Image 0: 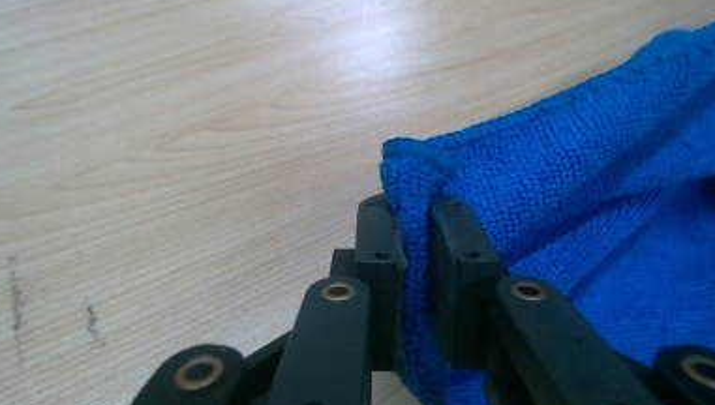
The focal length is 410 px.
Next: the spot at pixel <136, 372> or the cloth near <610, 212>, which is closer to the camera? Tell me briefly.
That would be the spot at pixel <136, 372>.

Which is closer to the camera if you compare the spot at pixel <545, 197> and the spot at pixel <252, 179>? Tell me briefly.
Should be the spot at pixel <545, 197>.

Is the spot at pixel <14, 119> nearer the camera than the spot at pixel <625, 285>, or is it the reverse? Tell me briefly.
The nearer one is the spot at pixel <625, 285>.

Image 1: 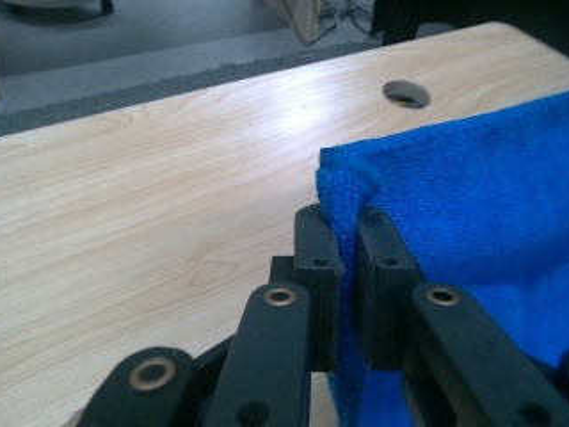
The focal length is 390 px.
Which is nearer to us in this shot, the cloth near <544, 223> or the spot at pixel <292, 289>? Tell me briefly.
The spot at pixel <292, 289>, it seems.

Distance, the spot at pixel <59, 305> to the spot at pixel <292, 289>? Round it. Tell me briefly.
That's roughly 20 centimeters.

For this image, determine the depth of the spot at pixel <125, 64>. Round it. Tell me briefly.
I'd say 139 centimeters.

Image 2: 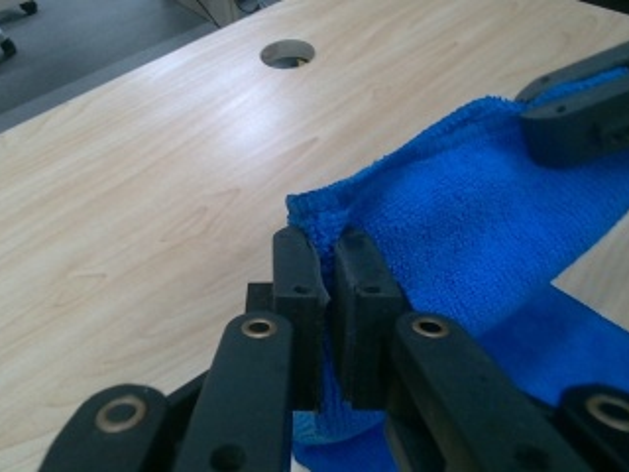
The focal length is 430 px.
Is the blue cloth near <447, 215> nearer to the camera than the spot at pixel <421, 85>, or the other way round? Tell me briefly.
The blue cloth near <447, 215>, by the look of it.

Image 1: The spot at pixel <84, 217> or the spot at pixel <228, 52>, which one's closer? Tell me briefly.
The nearer one is the spot at pixel <84, 217>.

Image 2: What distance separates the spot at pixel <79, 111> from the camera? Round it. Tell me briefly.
I'd estimate 34 centimeters.

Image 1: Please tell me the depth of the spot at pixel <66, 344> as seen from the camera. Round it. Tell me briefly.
I'd say 21 centimeters.

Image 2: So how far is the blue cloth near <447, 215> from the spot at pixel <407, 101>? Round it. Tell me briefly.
Around 23 centimeters.

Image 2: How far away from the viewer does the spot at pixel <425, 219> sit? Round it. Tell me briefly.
Approximately 13 centimeters.

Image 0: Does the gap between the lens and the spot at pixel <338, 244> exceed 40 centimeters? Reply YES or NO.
NO

